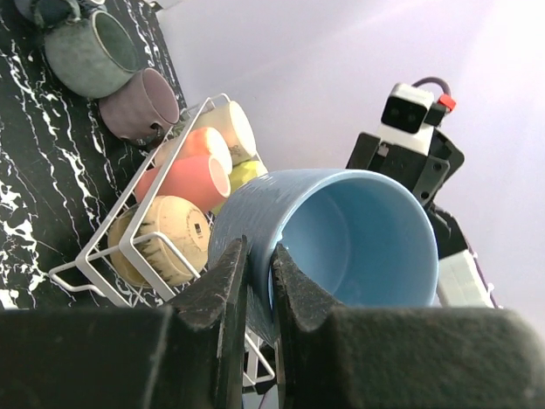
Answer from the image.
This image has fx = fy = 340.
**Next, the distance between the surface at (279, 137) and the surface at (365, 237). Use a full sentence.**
The distance separating the surface at (279, 137) and the surface at (365, 237) is roughly 0.620 m.

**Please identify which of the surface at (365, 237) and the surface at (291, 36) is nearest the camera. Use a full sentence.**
Weighing the surface at (365, 237) against the surface at (291, 36) for camera distance, the nearer is the surface at (365, 237).

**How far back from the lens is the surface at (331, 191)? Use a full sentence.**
The depth of the surface at (331, 191) is 0.208 m.

